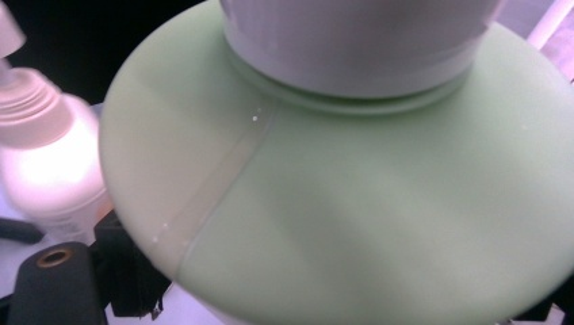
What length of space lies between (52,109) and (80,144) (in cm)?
2.2

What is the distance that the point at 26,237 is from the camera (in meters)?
0.30

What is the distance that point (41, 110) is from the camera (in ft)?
0.49

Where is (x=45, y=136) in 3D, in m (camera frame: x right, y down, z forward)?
(-0.124, -0.013, 0.150)

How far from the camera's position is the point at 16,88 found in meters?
0.15

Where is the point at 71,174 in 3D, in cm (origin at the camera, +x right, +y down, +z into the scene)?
(-11.2, 0.6, 15.2)

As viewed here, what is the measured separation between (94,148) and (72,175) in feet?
0.06

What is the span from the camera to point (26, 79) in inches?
6.05

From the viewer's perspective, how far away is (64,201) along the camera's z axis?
0.15 metres

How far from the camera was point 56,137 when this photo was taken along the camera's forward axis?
0.15m

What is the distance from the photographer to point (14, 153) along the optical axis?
151 millimetres

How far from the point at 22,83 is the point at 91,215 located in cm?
7.7

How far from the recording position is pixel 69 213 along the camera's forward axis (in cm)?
15.2

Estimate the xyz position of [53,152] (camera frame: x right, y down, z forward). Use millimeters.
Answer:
(-121, -5, 152)

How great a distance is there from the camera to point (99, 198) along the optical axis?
16.0 cm
